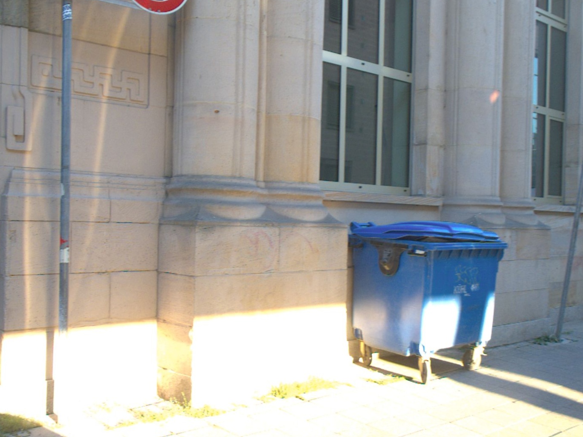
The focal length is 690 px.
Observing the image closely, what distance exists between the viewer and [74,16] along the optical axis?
4.74 m

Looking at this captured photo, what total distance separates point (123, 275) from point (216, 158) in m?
1.08

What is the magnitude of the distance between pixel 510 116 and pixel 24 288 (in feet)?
19.2

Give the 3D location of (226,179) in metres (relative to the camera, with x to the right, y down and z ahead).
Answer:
(-0.49, -0.28, 5.19)

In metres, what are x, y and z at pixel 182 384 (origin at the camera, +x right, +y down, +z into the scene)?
(-0.82, 1.19, 5.17)

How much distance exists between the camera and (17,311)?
4554 millimetres

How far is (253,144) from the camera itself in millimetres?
5374

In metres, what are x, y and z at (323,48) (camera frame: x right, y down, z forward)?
(0.32, -1.59, 6.76)

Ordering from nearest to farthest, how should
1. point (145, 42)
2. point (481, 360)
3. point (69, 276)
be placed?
point (69, 276), point (145, 42), point (481, 360)

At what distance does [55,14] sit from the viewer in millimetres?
4858

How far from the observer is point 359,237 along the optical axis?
650 cm

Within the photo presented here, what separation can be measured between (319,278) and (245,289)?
777 millimetres

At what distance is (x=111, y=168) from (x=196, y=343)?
4.52 feet

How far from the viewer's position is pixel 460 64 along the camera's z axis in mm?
7728

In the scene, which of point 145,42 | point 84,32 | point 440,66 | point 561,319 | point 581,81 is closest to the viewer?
point 84,32

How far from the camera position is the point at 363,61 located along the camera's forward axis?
23.7 feet

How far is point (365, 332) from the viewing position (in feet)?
21.4

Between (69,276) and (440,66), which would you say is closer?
(69,276)

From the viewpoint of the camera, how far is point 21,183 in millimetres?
4630

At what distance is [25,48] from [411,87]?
4552 millimetres

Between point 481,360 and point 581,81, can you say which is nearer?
point 481,360

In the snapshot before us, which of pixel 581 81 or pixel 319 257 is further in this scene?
pixel 581 81

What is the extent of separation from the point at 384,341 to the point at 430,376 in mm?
540
